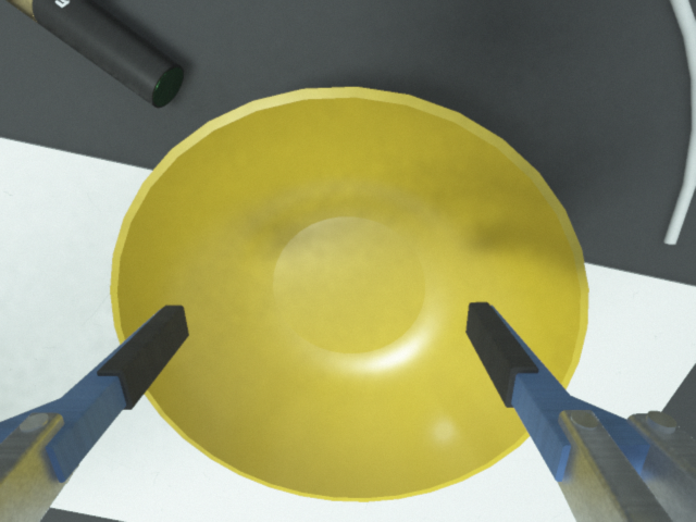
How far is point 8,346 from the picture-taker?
0.748 feet

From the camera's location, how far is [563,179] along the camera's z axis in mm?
174

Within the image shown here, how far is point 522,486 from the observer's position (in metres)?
0.249

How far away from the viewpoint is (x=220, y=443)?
184mm

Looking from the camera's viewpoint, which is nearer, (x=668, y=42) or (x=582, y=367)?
(x=668, y=42)

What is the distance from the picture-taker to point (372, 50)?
0.158 meters

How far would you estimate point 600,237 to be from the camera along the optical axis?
184 millimetres

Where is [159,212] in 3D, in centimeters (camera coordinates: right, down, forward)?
(-7.3, -1.9, 14.3)

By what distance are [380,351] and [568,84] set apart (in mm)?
157

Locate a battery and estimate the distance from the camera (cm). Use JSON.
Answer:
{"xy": [109, 46], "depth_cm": 14.5}

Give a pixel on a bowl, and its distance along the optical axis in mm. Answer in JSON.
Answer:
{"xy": [347, 290], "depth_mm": 196}

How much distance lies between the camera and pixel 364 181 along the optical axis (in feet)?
0.546

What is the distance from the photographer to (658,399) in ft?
0.707

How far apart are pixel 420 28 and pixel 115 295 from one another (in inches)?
6.55

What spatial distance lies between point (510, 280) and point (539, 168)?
0.183 ft

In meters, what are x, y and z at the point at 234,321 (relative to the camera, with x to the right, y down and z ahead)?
(-0.061, 0.032, 0.196)

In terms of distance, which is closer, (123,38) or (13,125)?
(123,38)

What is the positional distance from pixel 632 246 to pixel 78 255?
29.0cm

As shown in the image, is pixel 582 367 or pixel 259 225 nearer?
pixel 259 225
